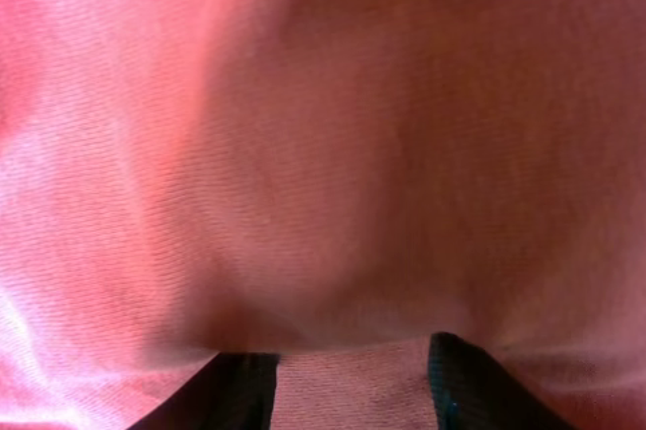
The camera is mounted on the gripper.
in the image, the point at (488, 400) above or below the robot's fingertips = below
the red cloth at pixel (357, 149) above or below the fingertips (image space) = above
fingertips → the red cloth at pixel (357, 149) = 0.045m
